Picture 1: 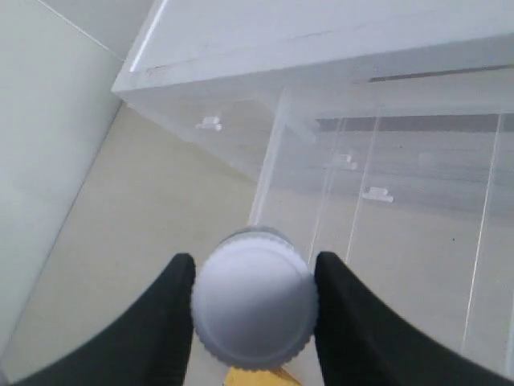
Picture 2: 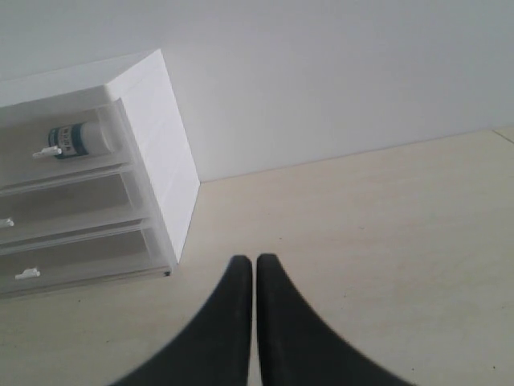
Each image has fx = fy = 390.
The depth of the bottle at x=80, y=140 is 16.8 inches.
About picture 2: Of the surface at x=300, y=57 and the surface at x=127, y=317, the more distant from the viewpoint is the surface at x=300, y=57.
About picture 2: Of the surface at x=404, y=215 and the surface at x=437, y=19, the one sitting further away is the surface at x=437, y=19.
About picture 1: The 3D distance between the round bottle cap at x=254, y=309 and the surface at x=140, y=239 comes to 23.7 inches.
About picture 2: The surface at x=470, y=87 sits 25.2 inches from the camera.
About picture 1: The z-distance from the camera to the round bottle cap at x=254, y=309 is 4.1 inches.
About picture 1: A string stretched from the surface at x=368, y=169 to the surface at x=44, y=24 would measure 30.3 inches.
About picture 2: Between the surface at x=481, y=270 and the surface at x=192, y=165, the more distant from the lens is the surface at x=192, y=165.
